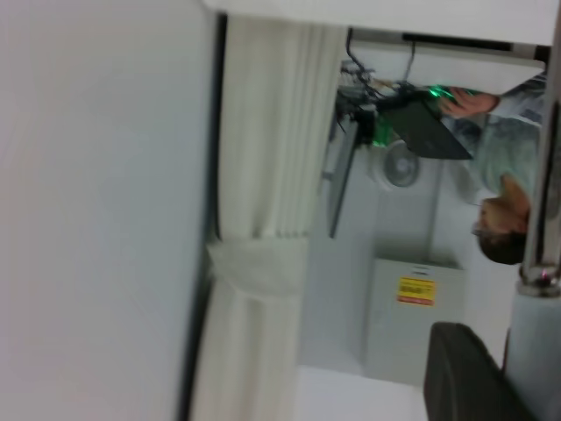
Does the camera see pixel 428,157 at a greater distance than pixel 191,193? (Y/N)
Y.
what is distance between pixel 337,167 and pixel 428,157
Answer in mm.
357 mm.
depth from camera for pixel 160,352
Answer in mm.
815 mm.
